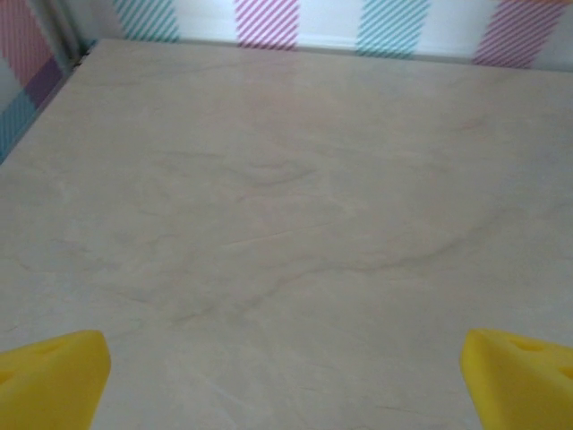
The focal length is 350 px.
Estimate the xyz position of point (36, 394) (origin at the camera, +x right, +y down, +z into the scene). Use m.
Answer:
(-0.048, 0.035, 0.068)

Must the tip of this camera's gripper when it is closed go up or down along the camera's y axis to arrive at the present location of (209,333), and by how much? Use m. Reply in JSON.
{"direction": "down", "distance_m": 0.053}

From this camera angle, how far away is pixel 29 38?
47.1 centimetres

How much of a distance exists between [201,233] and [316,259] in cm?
10.5

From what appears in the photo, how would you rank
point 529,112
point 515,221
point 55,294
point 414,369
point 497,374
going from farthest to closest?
point 529,112, point 515,221, point 55,294, point 414,369, point 497,374

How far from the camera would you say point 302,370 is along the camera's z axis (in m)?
0.25

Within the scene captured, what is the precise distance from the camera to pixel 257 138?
0.40 m

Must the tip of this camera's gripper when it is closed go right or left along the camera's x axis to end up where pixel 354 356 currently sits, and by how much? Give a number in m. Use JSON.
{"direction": "right", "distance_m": 0.053}

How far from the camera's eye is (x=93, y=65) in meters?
0.48

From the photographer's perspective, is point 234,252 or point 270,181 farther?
point 270,181

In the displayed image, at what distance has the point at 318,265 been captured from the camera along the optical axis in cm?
30.1

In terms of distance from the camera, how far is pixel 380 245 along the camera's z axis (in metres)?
0.31

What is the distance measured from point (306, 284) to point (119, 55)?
430mm

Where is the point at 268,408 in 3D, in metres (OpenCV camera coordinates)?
(-0.009, 0.129, 0.234)

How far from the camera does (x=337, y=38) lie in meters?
0.51

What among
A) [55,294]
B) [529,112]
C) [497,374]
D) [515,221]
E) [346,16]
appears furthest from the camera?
[346,16]

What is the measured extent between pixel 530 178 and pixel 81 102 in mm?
523

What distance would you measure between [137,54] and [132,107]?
0.412ft

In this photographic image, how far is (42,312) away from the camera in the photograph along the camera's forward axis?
0.885 feet

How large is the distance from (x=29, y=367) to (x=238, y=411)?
192 millimetres

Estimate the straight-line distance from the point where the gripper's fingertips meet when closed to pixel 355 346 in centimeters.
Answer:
18.7

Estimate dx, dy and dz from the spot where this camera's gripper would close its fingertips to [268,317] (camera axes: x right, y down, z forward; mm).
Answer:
(-11, 43, 179)

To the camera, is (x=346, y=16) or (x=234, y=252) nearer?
(x=234, y=252)

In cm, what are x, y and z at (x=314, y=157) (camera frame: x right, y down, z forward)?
(3.6, -6.4, 38.0)

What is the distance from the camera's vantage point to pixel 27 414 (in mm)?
66

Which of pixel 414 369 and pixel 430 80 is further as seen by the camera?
pixel 430 80

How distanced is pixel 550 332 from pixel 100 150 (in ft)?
1.47
